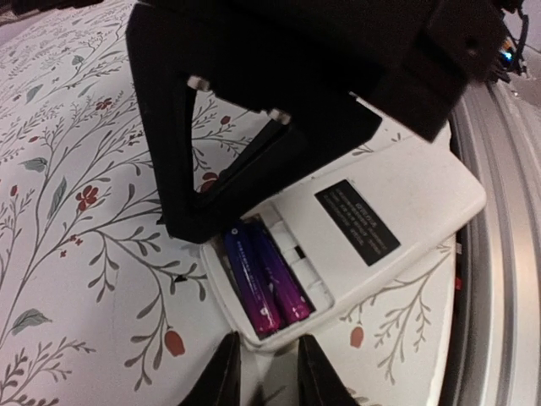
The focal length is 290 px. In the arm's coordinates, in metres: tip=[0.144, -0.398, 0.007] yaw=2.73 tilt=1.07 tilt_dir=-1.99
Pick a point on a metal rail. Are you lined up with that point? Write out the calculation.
Metal rail: at (499, 254)
Going straight down, the gripper lands at: (269, 345)
Error right in the image ~ 0.123 m
Error up in the image ~ 0.033 m
Image right, in the arm's axes = (cos(yaw), sin(yaw)) = (cos(2.73), sin(2.73)) = (-0.916, 0.400)
Image up, in the arm's axes = (-sin(yaw), cos(yaw)) = (-0.400, -0.916)
Move = error right * image right + error up * image up = 0.123 * (-0.916, 0.400) + 0.033 * (-0.400, -0.916) = (-0.126, 0.019) m
New position = tip + move = (0.144, -0.398) + (-0.126, 0.019) = (0.018, -0.379) m
Length of the move = sqrt((-0.126)**2 + 0.019**2) = 0.127 m
Lined up (within 0.02 m)? 0.127 >= 0.02, so no
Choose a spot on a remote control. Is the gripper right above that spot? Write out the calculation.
Remote control: at (397, 195)
Going straight down, the gripper lands at: (269, 345)
Error right in the image ~ 0.054 m
Error up in the image ~ 0.056 m
Image right, in the arm's axes = (cos(yaw), sin(yaw)) = (cos(2.73), sin(2.73)) = (-0.916, 0.400)
Image up, in the arm's axes = (-sin(yaw), cos(yaw)) = (-0.400, -0.916)
Move = error right * image right + error up * image up = 0.054 * (-0.916, 0.400) + 0.056 * (-0.400, -0.916) = (-0.072, -0.030) m
New position = tip + move = (0.144, -0.398) + (-0.072, -0.030) = (0.072, -0.428) m
Length of the move = sqrt((-0.072)**2 + (-0.030)**2) = 0.078 m
Lined up (within 0.02 m)? 0.078 >= 0.02, so no
